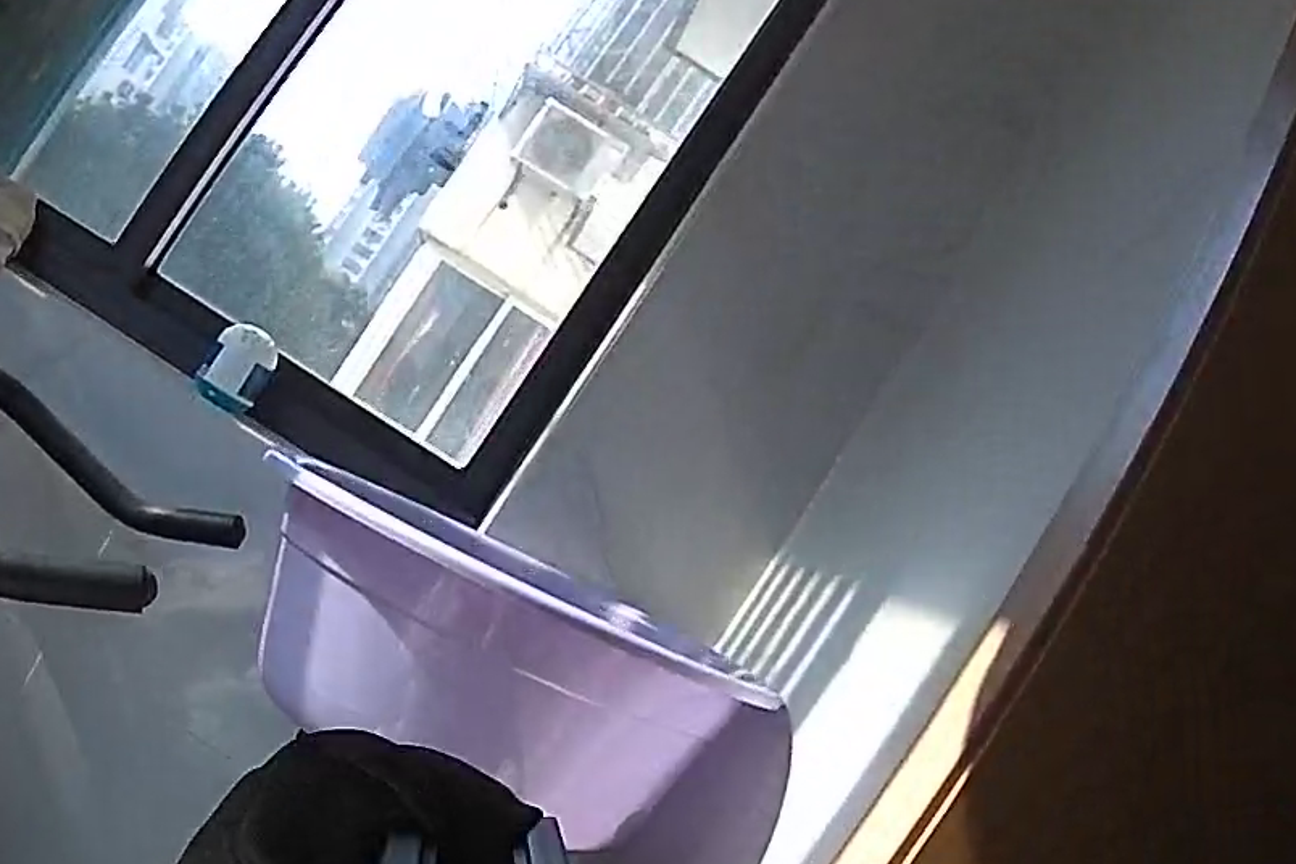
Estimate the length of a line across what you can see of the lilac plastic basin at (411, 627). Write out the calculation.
Real size ≈ 32.8 cm
Opposite edges: (275, 577), (689, 765)
Size in the image = √((689 - 275)² + (765 - 577)²) = 455 px
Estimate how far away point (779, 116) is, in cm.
117.5
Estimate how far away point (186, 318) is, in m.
1.269
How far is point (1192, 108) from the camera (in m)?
0.801
